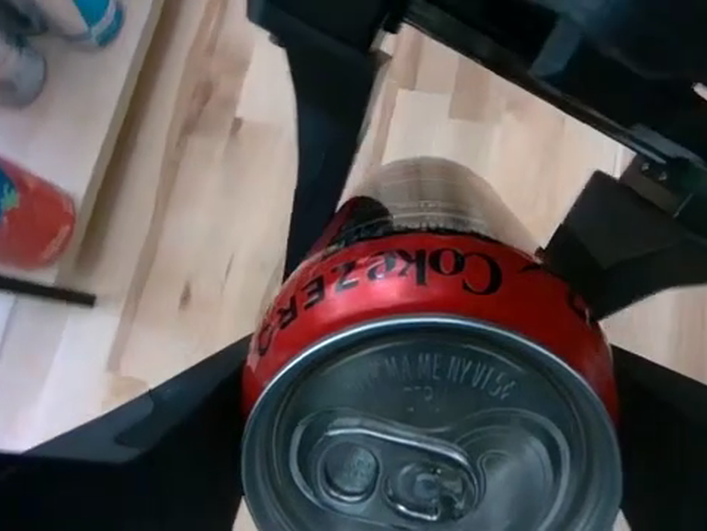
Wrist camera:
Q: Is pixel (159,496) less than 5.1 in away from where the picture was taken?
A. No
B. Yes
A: B. Yes
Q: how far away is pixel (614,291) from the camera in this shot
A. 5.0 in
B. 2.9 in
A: A. 5.0 in
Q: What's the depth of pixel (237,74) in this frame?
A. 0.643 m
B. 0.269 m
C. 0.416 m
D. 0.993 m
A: C. 0.416 m
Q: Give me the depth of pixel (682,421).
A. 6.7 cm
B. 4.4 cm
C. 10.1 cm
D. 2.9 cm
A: A. 6.7 cm
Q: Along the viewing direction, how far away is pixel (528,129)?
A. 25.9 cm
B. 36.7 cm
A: B. 36.7 cm
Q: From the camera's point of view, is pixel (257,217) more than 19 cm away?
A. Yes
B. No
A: A. Yes
